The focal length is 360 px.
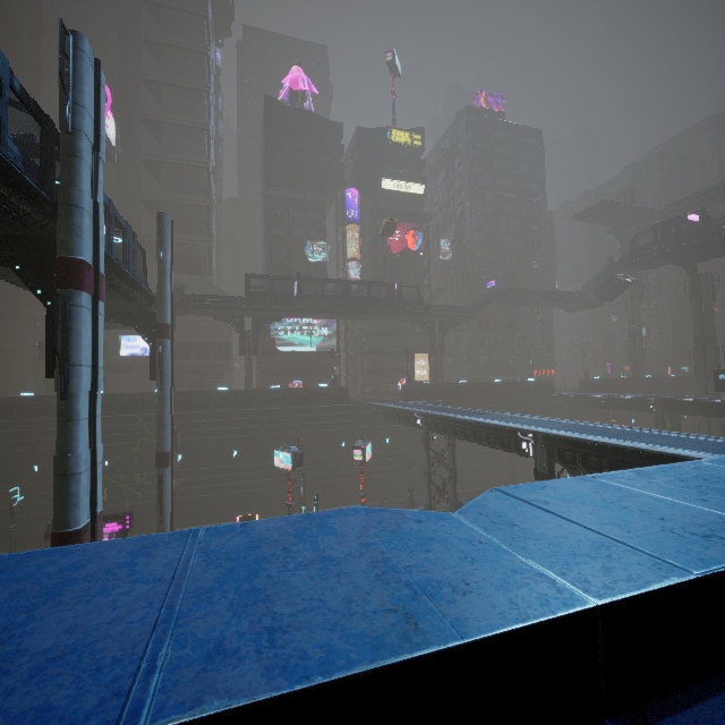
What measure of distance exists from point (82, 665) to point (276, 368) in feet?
171

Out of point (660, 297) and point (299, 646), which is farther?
point (660, 297)

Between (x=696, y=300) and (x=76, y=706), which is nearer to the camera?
(x=76, y=706)

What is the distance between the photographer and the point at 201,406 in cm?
3947

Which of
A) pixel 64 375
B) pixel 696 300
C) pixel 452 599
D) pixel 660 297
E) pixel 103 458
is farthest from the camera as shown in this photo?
pixel 660 297

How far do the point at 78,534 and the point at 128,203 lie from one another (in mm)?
53881

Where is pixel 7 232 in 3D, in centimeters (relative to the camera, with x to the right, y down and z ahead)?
(-1210, -442, 1235)

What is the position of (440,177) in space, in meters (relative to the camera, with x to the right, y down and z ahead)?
(15.40, -36.76, 71.94)

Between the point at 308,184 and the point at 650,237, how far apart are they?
248 feet

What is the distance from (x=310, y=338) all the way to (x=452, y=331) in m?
26.7

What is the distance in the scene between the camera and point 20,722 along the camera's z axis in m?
0.83

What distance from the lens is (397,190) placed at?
5872 cm

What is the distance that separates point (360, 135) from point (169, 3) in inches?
1330

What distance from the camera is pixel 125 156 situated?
5141 centimetres

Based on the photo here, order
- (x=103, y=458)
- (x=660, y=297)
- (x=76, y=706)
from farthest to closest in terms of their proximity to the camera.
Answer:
(x=660, y=297), (x=103, y=458), (x=76, y=706)

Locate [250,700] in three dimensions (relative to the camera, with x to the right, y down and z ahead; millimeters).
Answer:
(-268, 811, 869)

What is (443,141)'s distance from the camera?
7038cm

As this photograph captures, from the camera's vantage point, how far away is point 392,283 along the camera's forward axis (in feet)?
154

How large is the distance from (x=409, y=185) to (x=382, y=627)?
65.8m

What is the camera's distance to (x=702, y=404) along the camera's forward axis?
37.3 meters

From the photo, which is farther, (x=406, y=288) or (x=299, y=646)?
(x=406, y=288)

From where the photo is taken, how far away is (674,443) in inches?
552

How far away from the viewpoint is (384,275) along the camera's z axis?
5606 centimetres
